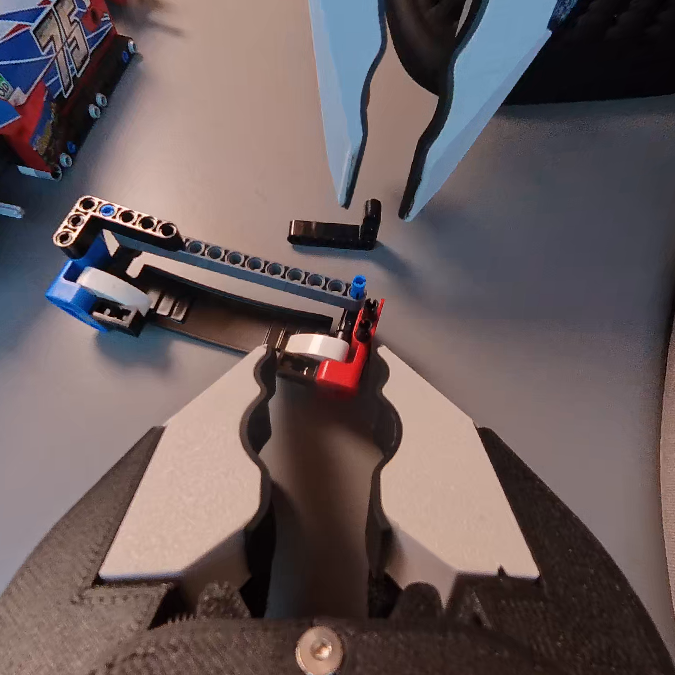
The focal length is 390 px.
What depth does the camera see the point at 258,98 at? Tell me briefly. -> 22.1 centimeters.
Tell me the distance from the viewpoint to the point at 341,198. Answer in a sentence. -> I'd say 15.7 centimeters.
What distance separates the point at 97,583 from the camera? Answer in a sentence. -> I'd say 5.5 centimeters.
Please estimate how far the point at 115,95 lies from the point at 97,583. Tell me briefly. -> About 24.0 centimeters.
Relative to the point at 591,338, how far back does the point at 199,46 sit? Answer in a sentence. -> The point at 199,46 is farther by 5.9 centimeters.
